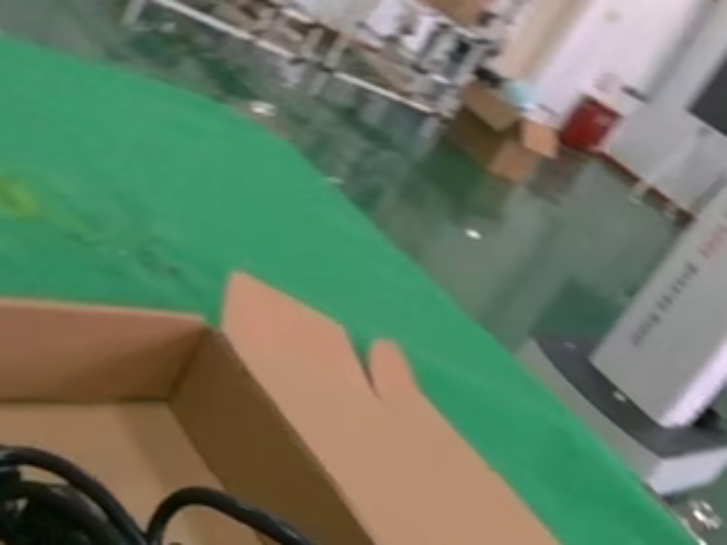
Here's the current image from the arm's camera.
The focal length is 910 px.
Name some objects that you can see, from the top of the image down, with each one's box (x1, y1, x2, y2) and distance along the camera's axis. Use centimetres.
1. brown cardboard box: [444, 80, 559, 182]; 564.8 cm
2. red box: [559, 97, 621, 152]; 689.8 cm

